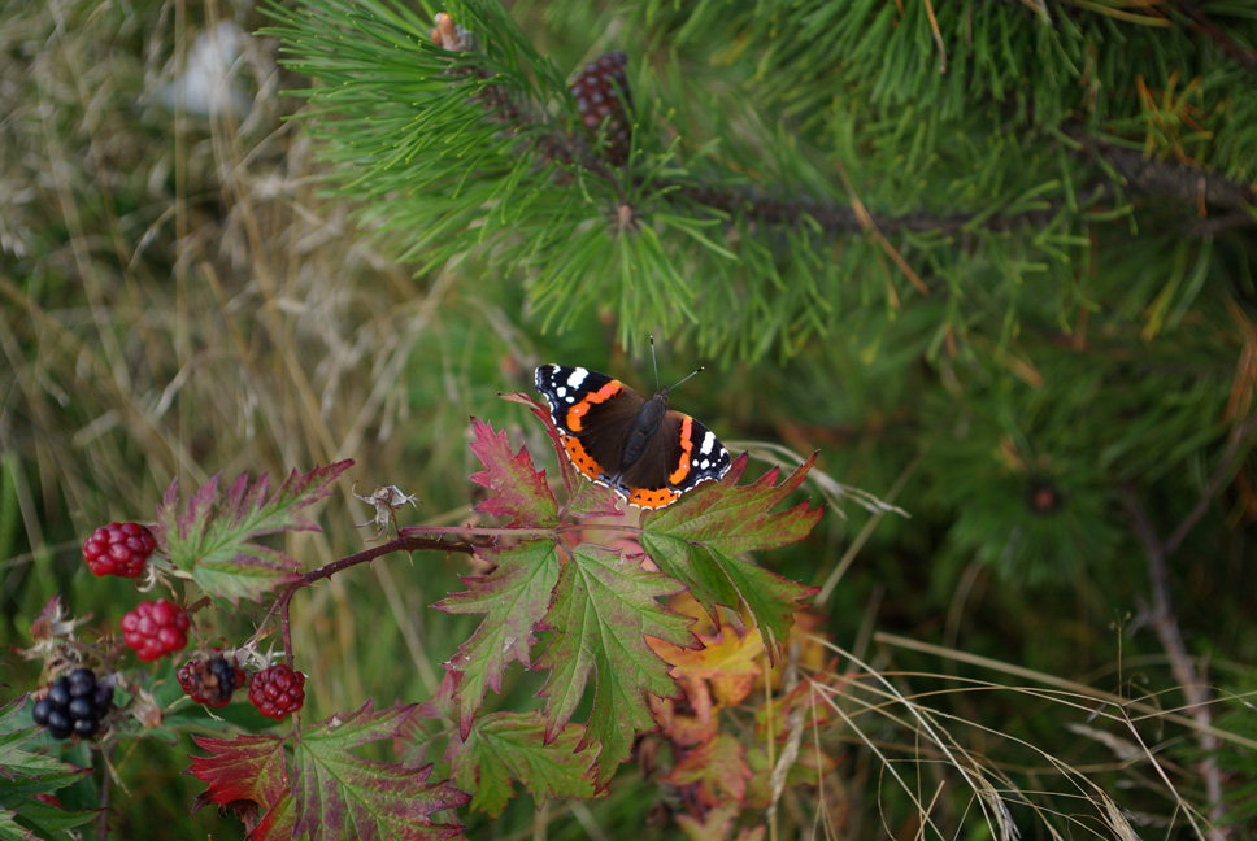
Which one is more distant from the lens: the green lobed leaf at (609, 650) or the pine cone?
The pine cone
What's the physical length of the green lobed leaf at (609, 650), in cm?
5.5 centimetres
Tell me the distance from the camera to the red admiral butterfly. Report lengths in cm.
31.1 centimetres
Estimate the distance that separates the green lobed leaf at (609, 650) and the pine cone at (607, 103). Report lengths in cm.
15.4 centimetres
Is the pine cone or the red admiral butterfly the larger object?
The red admiral butterfly
